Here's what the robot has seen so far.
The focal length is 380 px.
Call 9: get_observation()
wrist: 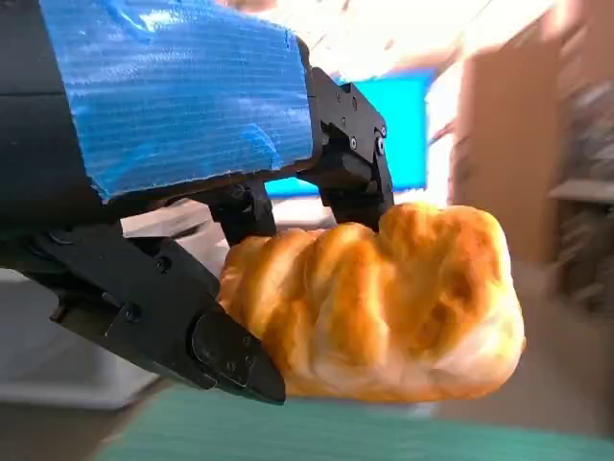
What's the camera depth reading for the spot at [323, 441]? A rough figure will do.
34 centimetres or so.

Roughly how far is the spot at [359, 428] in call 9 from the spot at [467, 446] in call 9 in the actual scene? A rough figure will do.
10 centimetres or so.

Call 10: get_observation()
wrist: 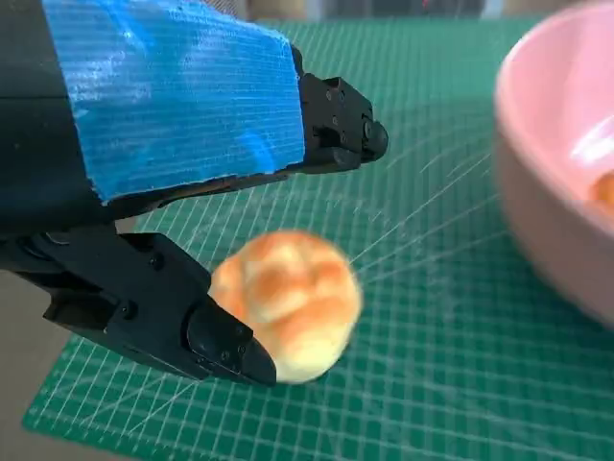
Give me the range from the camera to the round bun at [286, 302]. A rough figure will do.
17 centimetres.

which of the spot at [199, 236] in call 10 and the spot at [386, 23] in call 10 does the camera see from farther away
The spot at [386, 23] in call 10, it's more distant.

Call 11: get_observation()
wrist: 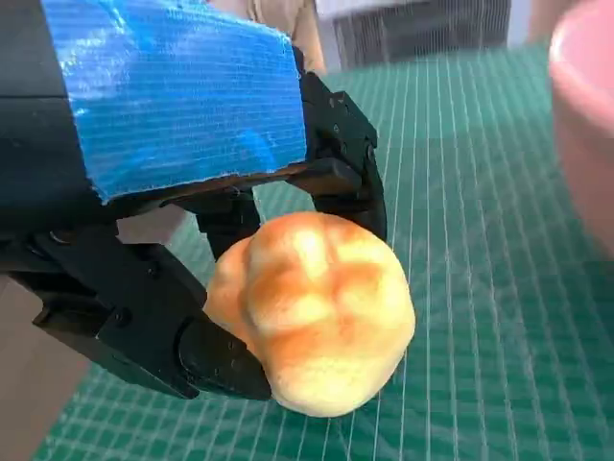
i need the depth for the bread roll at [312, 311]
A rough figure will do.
I'd estimate 11 centimetres.

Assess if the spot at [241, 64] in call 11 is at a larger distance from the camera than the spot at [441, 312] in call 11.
no

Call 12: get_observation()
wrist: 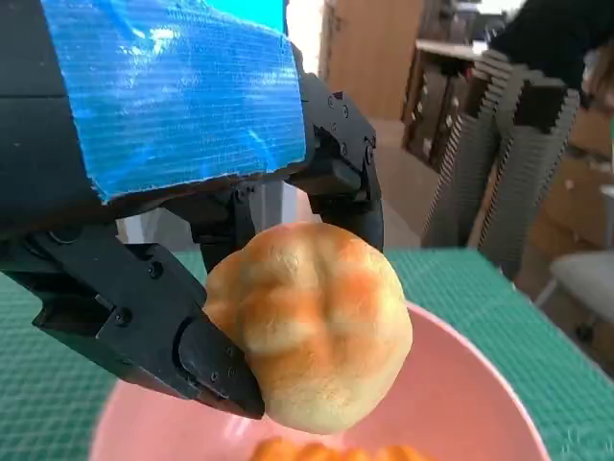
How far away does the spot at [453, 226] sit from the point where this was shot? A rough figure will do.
Maybe 124 centimetres.

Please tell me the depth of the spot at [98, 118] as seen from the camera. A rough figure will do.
Maybe 6 centimetres.

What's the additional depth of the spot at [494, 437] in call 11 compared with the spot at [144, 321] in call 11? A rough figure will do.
That's about 6 centimetres.

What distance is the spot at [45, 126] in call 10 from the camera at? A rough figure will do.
5 centimetres.

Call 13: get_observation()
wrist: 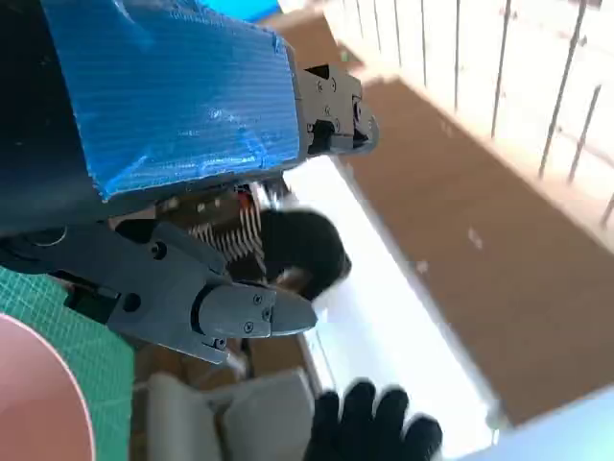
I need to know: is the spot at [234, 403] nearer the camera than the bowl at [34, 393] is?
no

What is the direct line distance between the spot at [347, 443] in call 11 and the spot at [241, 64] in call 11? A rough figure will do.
Somewhere around 14 centimetres.

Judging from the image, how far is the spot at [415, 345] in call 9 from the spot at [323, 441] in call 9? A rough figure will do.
roughly 28 centimetres

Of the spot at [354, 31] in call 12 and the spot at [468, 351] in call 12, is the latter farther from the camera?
no

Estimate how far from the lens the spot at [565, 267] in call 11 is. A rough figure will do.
18 centimetres or so.

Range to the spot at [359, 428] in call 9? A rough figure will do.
Roughly 36 centimetres from the viewpoint.

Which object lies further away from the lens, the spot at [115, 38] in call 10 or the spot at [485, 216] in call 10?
That would be the spot at [485, 216] in call 10.

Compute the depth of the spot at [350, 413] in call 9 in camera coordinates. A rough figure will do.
About 38 centimetres from the camera.

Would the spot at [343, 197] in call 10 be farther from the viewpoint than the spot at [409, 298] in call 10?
yes

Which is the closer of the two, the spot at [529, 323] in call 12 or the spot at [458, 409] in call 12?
The spot at [458, 409] in call 12 is closer to the camera.

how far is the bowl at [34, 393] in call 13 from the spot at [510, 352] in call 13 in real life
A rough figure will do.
Just about 198 centimetres.

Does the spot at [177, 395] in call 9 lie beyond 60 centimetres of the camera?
no

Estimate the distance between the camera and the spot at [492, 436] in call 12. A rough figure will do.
Close to 20 centimetres.

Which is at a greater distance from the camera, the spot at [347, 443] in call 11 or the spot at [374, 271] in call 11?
The spot at [347, 443] in call 11 is farther.

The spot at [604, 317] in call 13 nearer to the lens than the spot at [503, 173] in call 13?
yes

